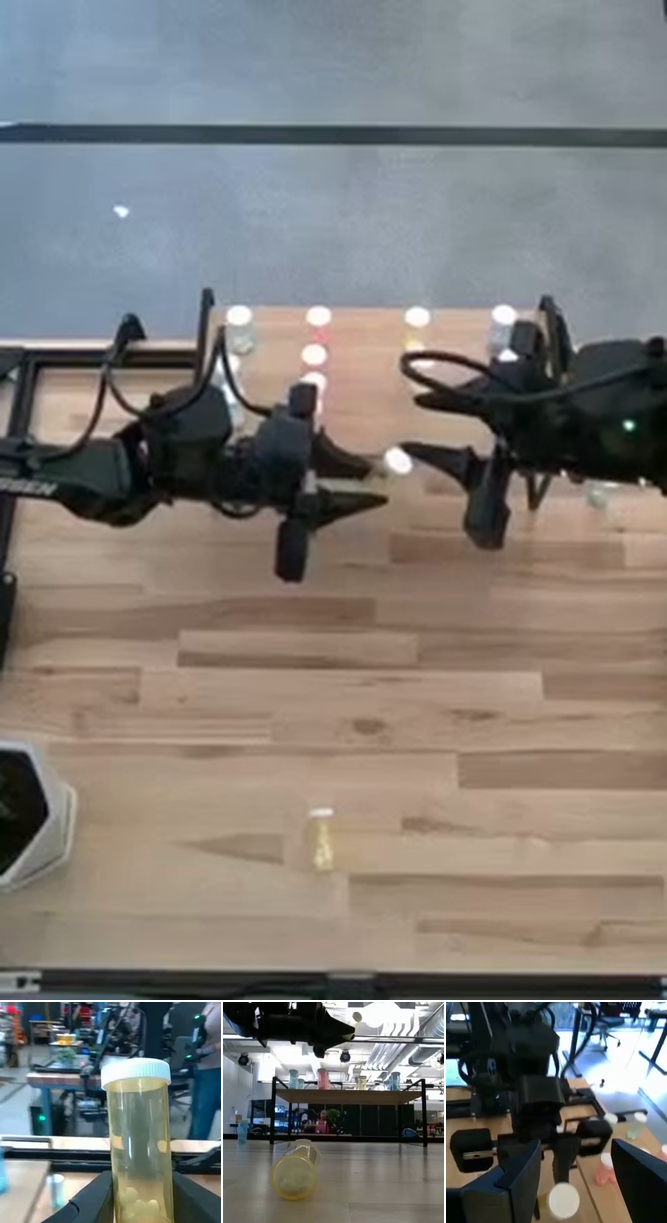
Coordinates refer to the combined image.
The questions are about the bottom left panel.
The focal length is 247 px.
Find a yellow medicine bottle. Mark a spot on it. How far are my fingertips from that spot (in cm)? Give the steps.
Where the fingertips would meet: pixel (145, 1183), depth ≈ 11.0 cm
Yellow medicine bottle: pixel (138, 1146), depth ≈ 9.4 cm
Ahead = object depth - fingertip depth = 9.4 - 11.0 = -1.6 cm
Right of the fingertips ≈ -0.4 cm
Down from the fingertips ≈ -1.7 cm
Total distance = √(ahead² + right² + down²) = √((-1.6)² + (-0.4)² + (-1.7)²) = 2.4 cm
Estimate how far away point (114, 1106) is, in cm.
9.8
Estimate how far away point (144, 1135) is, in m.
0.09
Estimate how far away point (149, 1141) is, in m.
0.10
